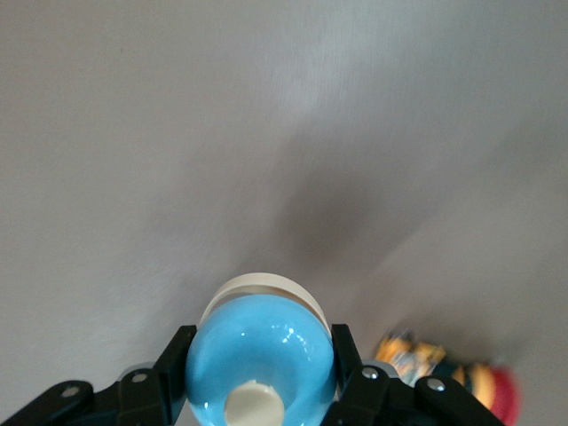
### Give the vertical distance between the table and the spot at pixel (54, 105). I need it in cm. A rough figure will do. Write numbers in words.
Zero centimetres.

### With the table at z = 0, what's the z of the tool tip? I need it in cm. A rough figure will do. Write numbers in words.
Six centimetres.

